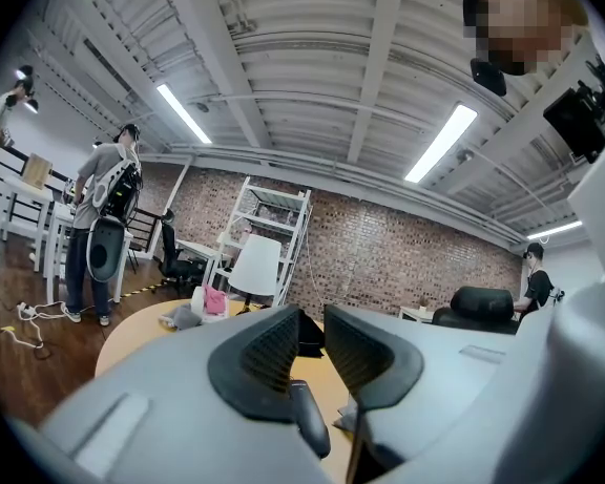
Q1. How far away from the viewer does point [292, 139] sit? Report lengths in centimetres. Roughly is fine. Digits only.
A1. 254

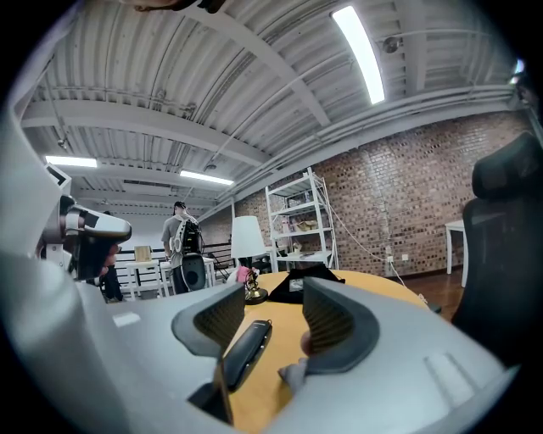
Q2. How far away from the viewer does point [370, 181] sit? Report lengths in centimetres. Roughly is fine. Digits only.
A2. 192

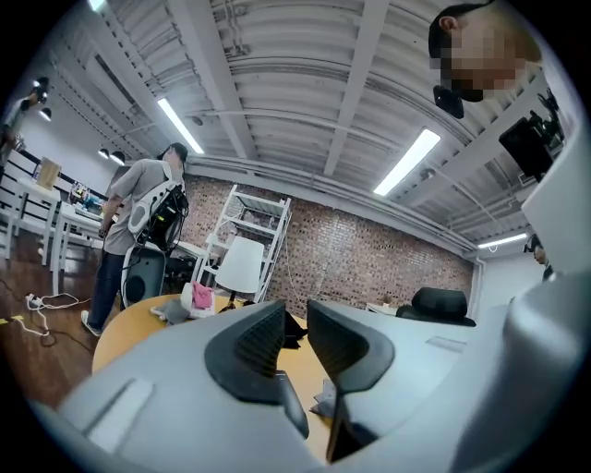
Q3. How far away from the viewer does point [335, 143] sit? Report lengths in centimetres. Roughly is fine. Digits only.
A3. 171

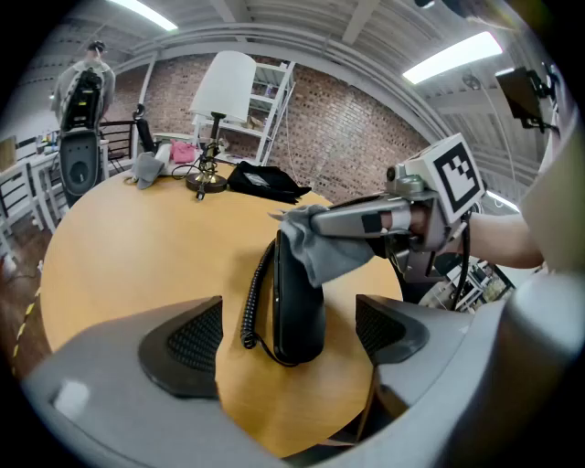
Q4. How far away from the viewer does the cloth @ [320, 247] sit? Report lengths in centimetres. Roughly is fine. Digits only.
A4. 15

